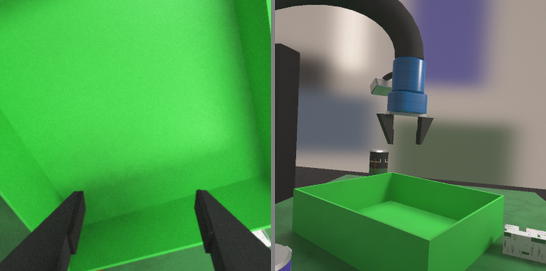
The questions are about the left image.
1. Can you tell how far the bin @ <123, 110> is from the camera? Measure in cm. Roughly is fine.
about 30 cm
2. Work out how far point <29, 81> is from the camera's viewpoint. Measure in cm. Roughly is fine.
about 29 cm
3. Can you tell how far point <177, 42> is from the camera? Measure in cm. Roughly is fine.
about 27 cm
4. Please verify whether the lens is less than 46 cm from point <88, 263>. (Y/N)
Y
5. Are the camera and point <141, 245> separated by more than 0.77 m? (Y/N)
N
